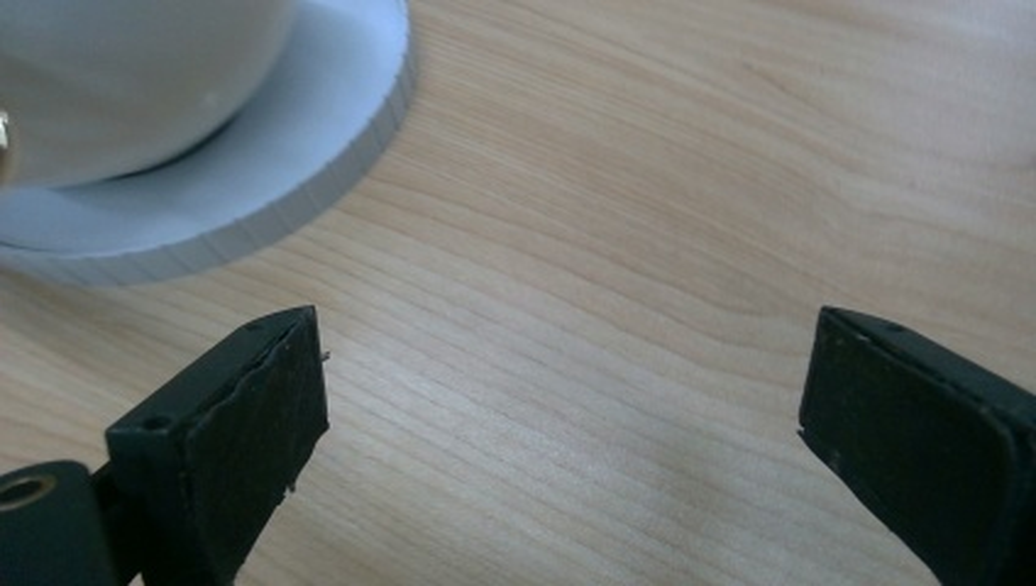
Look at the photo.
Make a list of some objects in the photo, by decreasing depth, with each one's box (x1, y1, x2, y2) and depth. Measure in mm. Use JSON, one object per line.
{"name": "white round tray", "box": [0, 0, 415, 286], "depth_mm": 170}
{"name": "white ceramic bowl", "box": [0, 0, 296, 188], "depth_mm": 107}

